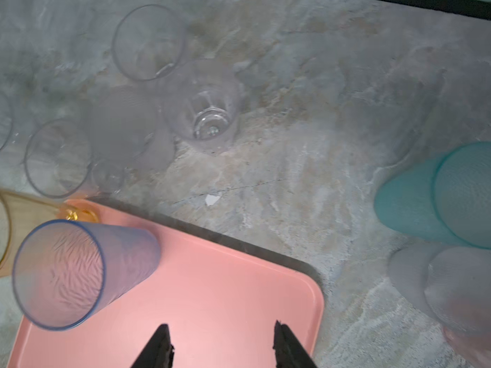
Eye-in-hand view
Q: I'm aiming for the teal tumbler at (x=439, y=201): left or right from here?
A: Right.
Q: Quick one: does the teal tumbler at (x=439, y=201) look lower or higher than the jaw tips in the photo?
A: Higher.
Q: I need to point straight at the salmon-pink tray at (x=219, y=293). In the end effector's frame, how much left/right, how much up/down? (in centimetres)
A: Right: 0.2 cm; down: 15.1 cm.
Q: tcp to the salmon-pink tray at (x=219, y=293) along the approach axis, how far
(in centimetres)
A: 16.7 cm.
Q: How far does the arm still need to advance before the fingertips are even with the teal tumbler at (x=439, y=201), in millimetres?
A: 110 mm.
